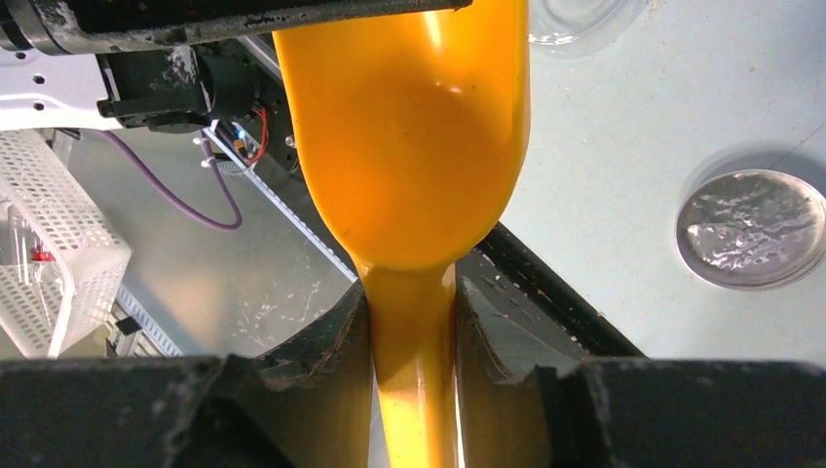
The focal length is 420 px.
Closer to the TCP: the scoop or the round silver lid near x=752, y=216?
the scoop
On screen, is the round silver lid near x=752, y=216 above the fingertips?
yes
